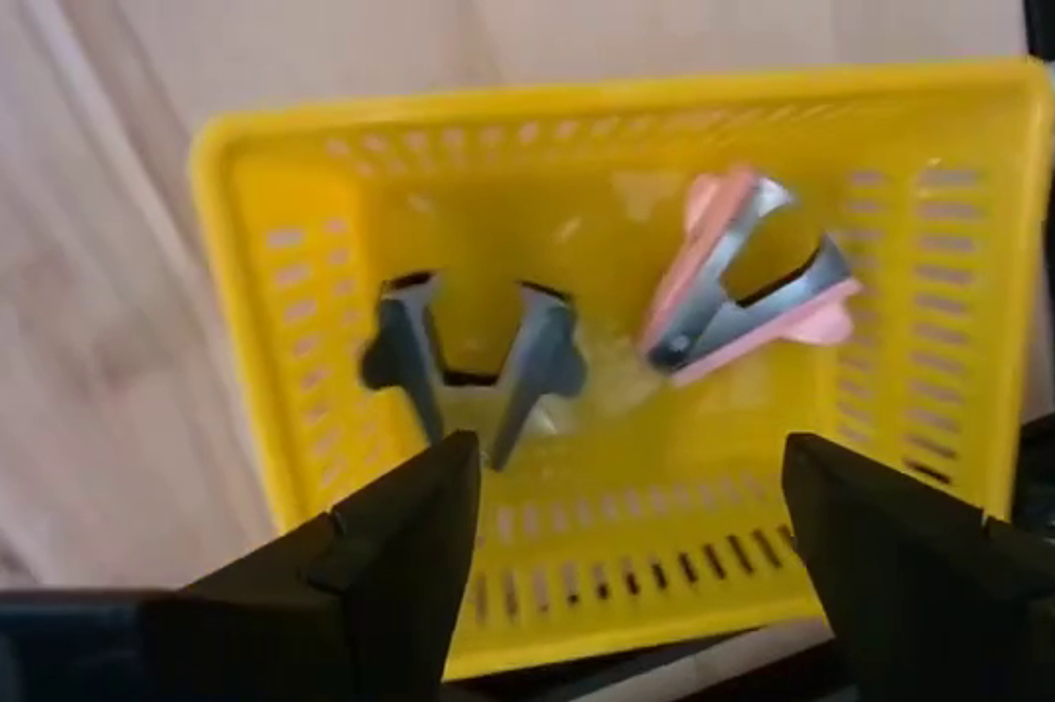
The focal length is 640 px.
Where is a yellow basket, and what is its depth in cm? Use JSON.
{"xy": [610, 119], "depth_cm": 11.8}
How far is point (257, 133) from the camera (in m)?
0.10
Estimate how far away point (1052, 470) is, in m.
0.19
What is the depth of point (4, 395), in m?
0.16
